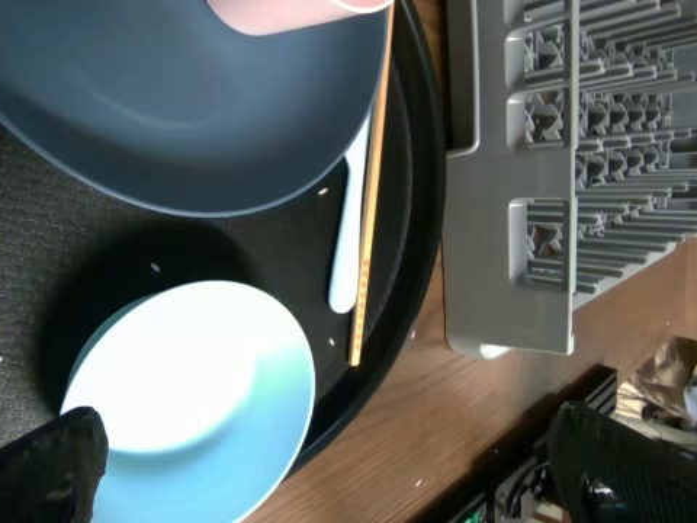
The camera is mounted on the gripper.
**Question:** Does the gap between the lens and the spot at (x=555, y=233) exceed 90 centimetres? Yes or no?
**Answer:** No.

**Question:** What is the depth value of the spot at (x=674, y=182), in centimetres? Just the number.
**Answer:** 54.9

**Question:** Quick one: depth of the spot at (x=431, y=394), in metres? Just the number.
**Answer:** 0.400

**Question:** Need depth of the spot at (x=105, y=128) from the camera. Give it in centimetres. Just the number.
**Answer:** 20.3

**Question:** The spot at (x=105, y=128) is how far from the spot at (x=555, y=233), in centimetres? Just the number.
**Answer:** 40.0

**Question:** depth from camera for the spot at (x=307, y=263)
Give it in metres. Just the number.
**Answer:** 0.292

